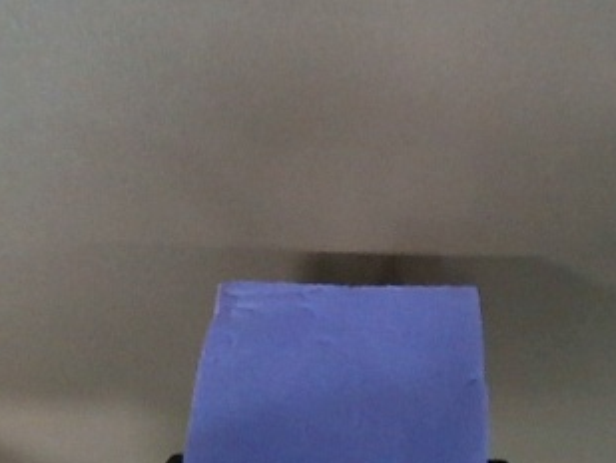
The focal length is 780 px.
### how far is the spot at pixel (471, 218) from the purple block at (331, 428) in real life
Give it in centimetres. A rough figure will do.
7 centimetres.

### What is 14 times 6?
It's 84

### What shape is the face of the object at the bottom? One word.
Square

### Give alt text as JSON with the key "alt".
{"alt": "Close-up of a blue-purple block against a plain grey-brown surface"}

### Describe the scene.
A blue-purple block with slightly worn edges is seen up close at the bottom of the view. Behind it is a plain grey-brown surface with soft shadows. The image is a little blurry and dim.

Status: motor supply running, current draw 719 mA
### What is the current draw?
719 mA

